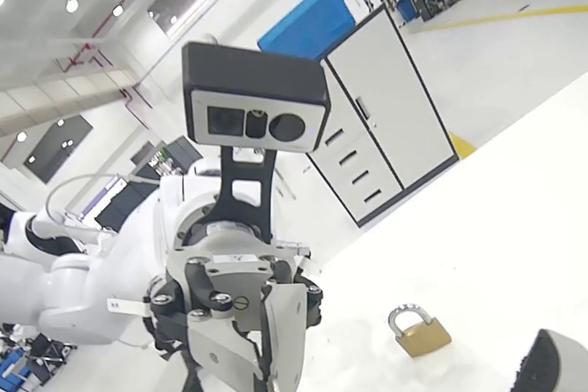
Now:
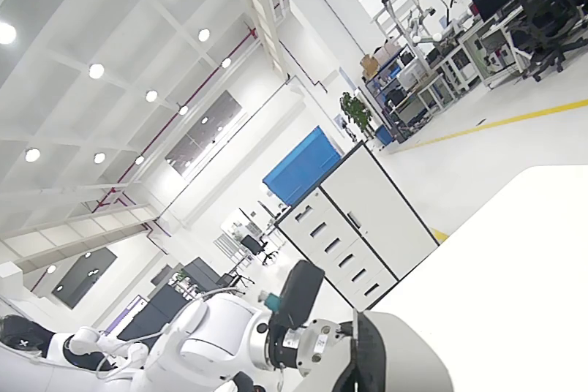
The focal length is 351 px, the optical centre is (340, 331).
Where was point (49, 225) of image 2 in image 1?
[13, 85]
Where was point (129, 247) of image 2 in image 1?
[105, 117]
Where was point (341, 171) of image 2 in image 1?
[353, 41]
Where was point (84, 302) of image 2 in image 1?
[58, 177]
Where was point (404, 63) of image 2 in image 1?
out of view
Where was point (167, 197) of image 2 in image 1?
[149, 60]
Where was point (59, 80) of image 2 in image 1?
out of view
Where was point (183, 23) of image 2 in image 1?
out of view
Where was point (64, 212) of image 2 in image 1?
[30, 70]
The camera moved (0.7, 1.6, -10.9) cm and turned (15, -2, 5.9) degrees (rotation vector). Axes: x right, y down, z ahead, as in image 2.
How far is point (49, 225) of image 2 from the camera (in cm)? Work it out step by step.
Match in image 1: (13, 85)
Lens distortion: too large to triangulate
Depth ≈ 524.3 cm
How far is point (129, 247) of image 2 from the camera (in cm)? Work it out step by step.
Match in image 1: (105, 117)
Lens distortion: too large to triangulate
Depth ≈ 592.2 cm
